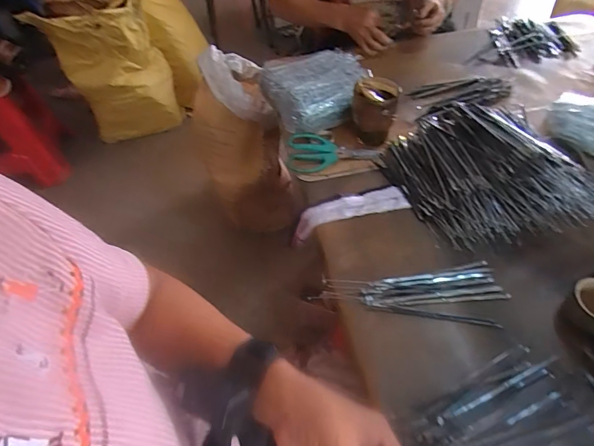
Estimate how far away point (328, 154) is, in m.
0.716
